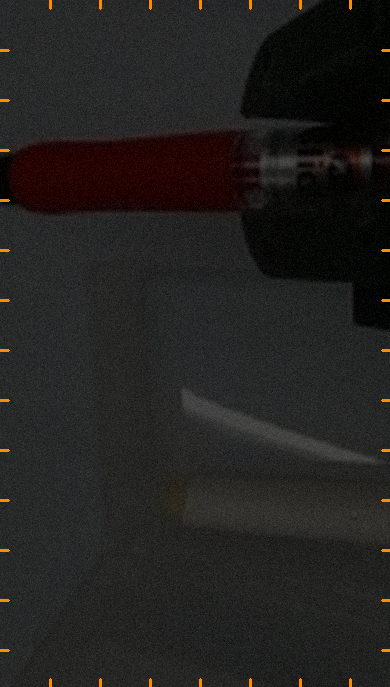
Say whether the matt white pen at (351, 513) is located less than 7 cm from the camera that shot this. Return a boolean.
False
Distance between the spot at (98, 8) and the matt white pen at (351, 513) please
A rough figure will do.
Around 14 cm
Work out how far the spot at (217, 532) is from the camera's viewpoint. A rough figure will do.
Around 22 cm
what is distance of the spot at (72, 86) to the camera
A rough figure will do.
Around 21 cm
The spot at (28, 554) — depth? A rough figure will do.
Around 26 cm
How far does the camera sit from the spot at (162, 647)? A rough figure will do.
Around 19 cm
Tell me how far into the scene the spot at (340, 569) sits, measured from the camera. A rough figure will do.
Around 20 cm
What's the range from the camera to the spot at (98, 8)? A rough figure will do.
Around 20 cm
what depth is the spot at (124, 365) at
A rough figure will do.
Around 21 cm
